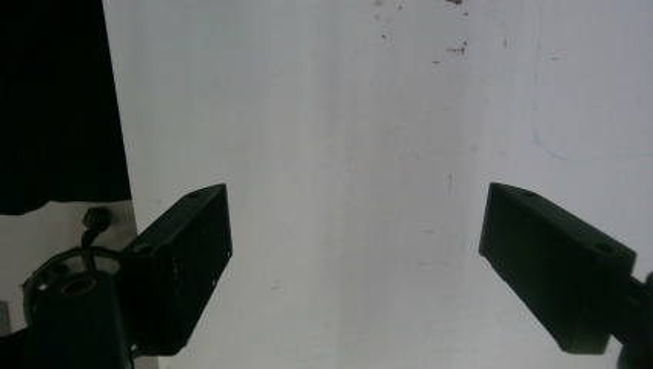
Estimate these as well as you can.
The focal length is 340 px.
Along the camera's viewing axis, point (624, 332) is 0.06 metres out.
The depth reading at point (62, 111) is 0.30 metres.
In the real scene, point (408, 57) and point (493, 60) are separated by 0.06 metres, point to point.
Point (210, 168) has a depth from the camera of 0.24 metres.
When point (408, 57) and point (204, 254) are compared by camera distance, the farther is point (408, 57).
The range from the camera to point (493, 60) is 0.24 metres.
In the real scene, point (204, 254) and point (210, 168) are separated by 0.17 metres, point to point.
